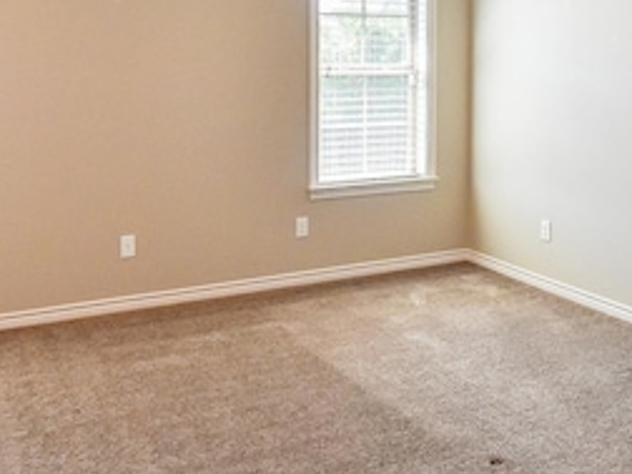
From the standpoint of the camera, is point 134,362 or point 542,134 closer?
point 134,362

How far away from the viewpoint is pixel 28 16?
434 cm

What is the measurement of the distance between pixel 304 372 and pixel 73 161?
1756mm

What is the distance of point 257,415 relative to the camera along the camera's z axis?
11.2 feet

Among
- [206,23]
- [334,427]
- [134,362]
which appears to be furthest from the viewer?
[206,23]

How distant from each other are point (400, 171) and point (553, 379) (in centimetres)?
217

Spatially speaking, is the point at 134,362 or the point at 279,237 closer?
the point at 134,362

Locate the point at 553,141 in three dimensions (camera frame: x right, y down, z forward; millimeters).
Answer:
(1425, -575, 4946)

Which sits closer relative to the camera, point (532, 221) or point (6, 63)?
point (6, 63)

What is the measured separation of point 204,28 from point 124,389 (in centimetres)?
213

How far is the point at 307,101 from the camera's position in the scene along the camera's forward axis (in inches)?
201

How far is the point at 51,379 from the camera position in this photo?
3845 mm

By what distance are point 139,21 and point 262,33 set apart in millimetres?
730

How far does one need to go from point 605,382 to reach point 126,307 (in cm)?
260

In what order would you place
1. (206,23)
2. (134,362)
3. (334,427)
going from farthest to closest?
(206,23) → (134,362) → (334,427)

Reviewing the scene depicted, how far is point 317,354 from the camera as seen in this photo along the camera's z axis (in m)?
4.09

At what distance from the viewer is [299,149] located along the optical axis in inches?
203

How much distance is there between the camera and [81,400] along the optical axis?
3621 mm

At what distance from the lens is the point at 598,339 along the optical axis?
13.9ft

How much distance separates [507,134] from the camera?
5.35 metres

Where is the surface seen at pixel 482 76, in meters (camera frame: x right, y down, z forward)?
(1.13, -1.08, 5.53)

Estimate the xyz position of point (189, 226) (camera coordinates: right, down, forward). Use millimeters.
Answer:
(-725, -67, 4914)

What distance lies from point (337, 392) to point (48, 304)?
6.09 feet
